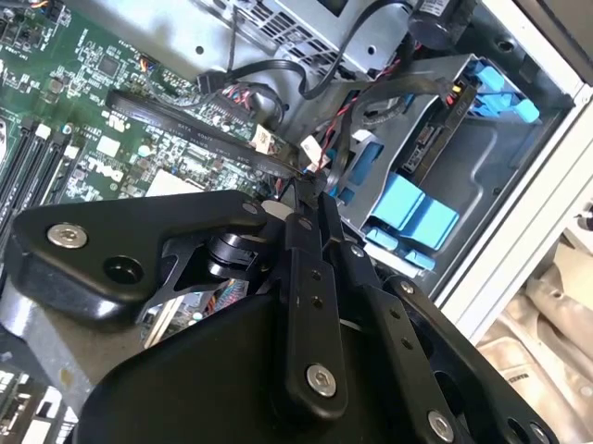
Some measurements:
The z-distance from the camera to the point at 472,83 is 198 millimeters.
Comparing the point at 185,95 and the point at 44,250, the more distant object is the point at 185,95.
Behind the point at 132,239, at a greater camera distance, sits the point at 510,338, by 575 millimeters.
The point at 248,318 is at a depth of 79 millimeters.
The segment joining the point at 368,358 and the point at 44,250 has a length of 69 millimeters.
